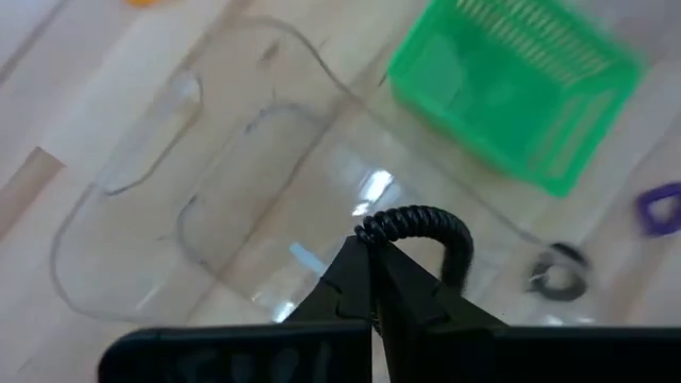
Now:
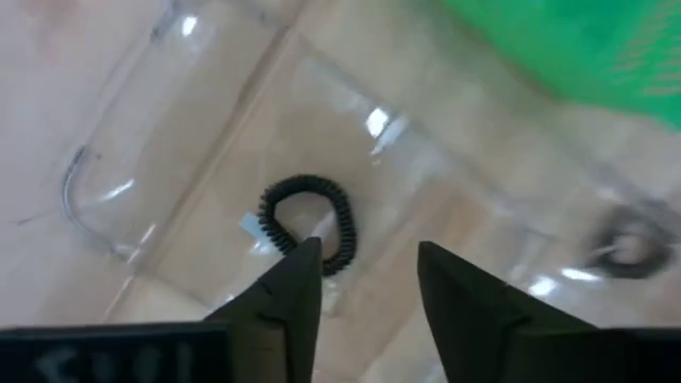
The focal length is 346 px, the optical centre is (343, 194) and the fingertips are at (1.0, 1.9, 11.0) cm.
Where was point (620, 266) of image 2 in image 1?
[552, 291]
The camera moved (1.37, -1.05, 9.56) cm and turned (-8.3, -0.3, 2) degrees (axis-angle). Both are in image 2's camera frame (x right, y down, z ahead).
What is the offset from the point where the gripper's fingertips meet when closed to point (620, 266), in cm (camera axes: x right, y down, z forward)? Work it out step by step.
Same point in image 1: (552, 291)
Lens distortion: small
With the camera's turn undone = (552, 291) rotated by (8.3, 0.3, -2) degrees = (551, 232)
Disparity in x = 551 - 620 = -69 px
Pixels from centre = 551 - 343 = 208 px
Depth = (focal length * move right - pixels from centre * move ahead) / disparity = (346 * 1.37 - 208 * 9.56) / (-69) = (474.02 - 1988.48) / (-69) = -1514.46 / (-69) = 21.9 cm
Right of the camera: about 17.8 cm
Down from the camera: about 4.6 cm
Offset = (right, down, depth) - fingertips = (17.8, 4.6, 21.9) - (1.0, 1.9, 11.0) = (16.8, 2.7, 10.9) cm
Is that point where the fingertips would close? no
